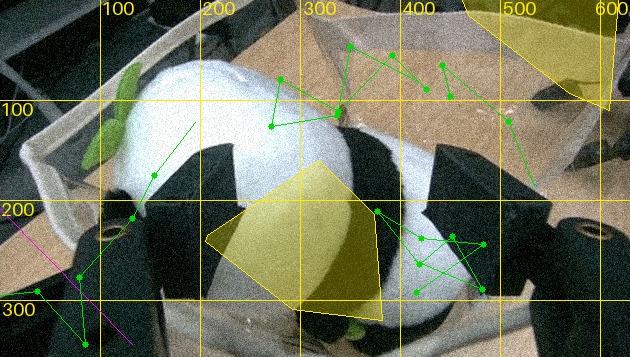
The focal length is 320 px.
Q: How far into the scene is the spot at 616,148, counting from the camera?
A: Approx. 27.1 centimetres.
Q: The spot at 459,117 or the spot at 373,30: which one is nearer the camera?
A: The spot at 373,30.
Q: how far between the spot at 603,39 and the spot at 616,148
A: Approx. 15.0 centimetres.
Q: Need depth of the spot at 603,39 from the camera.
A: Approx. 17.2 centimetres.
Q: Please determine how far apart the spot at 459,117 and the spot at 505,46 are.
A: Approx. 16.9 centimetres.
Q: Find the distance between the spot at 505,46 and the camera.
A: Approx. 20.2 centimetres.
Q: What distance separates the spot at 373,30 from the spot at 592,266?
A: Approx. 18.4 centimetres.
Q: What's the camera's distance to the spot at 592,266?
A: Approx. 5.8 centimetres.
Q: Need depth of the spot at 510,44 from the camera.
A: Approx. 20.0 centimetres.
